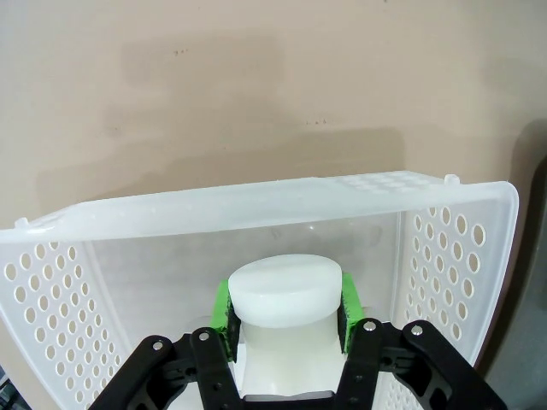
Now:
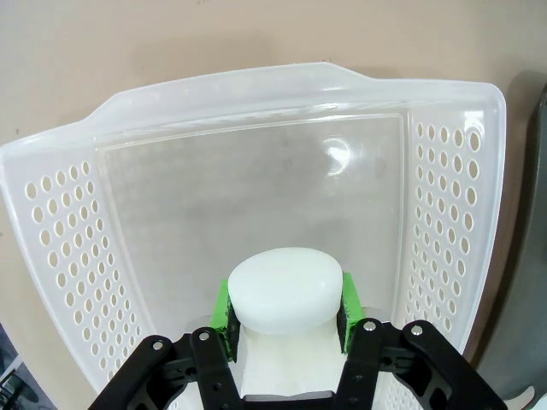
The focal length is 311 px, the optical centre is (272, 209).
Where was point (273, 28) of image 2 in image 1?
[260, 87]
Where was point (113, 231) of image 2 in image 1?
[99, 293]
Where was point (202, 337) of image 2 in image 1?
on the gripper
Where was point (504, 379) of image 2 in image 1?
hidden
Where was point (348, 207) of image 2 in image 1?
hidden
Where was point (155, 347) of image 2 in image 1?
on the gripper
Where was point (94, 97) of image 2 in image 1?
[71, 158]
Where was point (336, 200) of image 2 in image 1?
hidden
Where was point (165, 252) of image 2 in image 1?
[152, 315]
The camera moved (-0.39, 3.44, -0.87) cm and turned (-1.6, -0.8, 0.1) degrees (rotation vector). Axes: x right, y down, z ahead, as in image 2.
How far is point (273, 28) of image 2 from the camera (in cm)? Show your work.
Same point in image 1: (260, 87)
Lens distortion: too large to triangulate
Depth by eye: about 14.5 cm
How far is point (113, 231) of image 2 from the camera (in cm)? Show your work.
Same point in image 1: (99, 293)
Lens distortion: too large to triangulate
Depth by eye: about 18.2 cm
